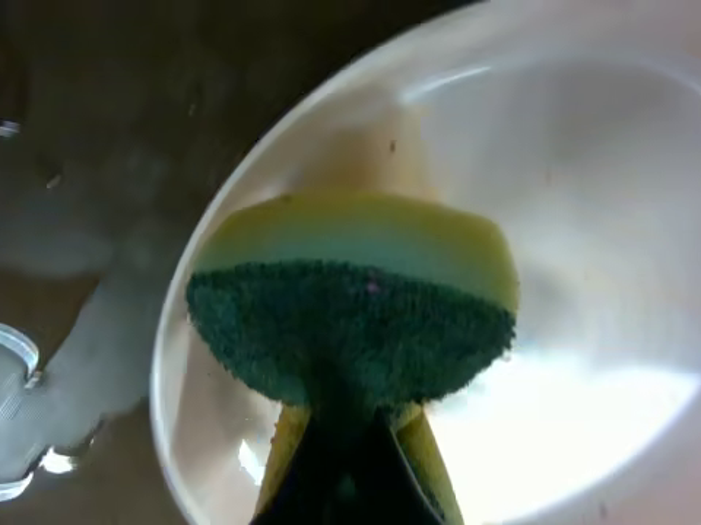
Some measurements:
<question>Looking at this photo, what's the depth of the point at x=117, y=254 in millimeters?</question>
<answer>115 mm</answer>
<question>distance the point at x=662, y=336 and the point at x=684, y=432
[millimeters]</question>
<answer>46 mm</answer>
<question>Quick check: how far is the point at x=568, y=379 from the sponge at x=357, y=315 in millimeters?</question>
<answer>96 mm</answer>
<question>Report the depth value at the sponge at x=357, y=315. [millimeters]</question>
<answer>82 mm</answer>
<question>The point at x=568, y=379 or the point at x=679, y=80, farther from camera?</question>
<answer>The point at x=568, y=379</answer>
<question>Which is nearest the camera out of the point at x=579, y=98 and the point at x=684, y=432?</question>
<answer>The point at x=579, y=98</answer>
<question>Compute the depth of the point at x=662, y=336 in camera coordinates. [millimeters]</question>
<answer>145 mm</answer>
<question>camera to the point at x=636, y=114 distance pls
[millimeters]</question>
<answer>116 mm</answer>
